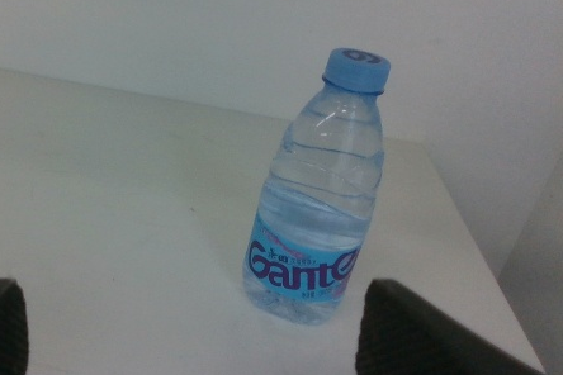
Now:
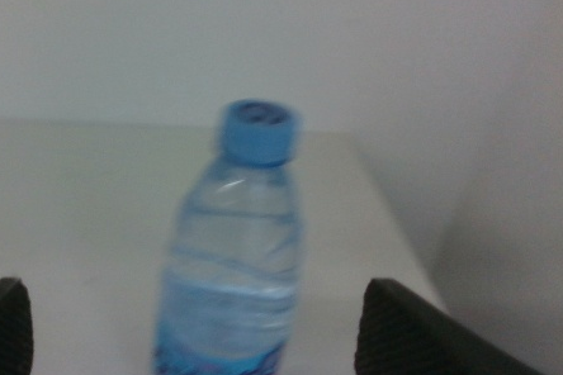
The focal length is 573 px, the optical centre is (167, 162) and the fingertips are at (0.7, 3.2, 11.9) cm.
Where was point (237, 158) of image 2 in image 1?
[337, 87]
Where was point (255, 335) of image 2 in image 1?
[335, 236]
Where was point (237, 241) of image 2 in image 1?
[331, 152]
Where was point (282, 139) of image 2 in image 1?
[377, 76]
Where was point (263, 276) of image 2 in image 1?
[348, 185]
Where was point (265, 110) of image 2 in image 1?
[364, 55]
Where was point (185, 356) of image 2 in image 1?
[276, 244]
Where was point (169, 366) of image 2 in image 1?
[261, 256]
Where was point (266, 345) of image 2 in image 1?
[343, 247]
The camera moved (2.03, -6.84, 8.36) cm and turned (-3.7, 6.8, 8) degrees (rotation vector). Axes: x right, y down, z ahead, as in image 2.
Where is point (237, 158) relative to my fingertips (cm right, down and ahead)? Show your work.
Same point in image 1: (337, 87)
Lens distortion: small
With the camera's turn undone = (337, 87) rotated by (3.7, -6.8, -8) degrees = (253, 34)
Parallax in y = 34 − 158 = -124 px
Pixels from centre = 34 − 162 = -128 px
Depth = (focal length × move down − pixels from centre × move ahead) / parallax = (573 × (-6.84) − (-128) × 8.36) / (-124) = (-3919.32 − (-1070.08)) / (-124) = -2849.24 / (-124) = 23.0 cm
Right of the camera = (x − centre x) × depth / focal length = (237 − 167) × 23.0 / 573 = 2.8 cm
Down from the camera = (y − centre y) × depth / focal length = (158 − 162) × 23.0 / 573 = -0.2 cm
Offset = (right, down, depth) − fingertips = (2.8, -0.2, 23.0) − (0.7, 3.2, 11.9) = (2.1, -3.4, 11.1) cm
Would closing now pinch that exact spot? no
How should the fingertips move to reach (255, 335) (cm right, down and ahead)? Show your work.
Same point in image 1: (335, 236)
Lens distortion: small
With the camera's turn undone = (335, 236) rotated by (3.7, -6.8, -8) degrees = (269, 179)
Parallax in y = 179 − 335 = -156 px
Pixels from centre = 179 − 162 = 17 px
Depth = (focal length × move down − pixels from centre × move ahead) / parallax = (573 × (-6.84) − 17 × 8.36) / (-156) = (-3919.32 − 142.12) / (-156) = -4061.44 / (-156) = 26.0 cm
Right of the camera = (x − centre x) × depth / focal length = (255 − 167) × 26.0 / 573 = 4.0 cm
Down from the camera = (y − centre y) × depth / focal length = (335 − 162) × 26.0 / 573 = 7.8 cm
Offset = (right, down, depth) − fingertips = (4.0, 7.8, 26.0) − (0.7, 3.2, 11.9) = (3.3, 4.6, 14.1) cm
Would closing now pinch that exact spot? no
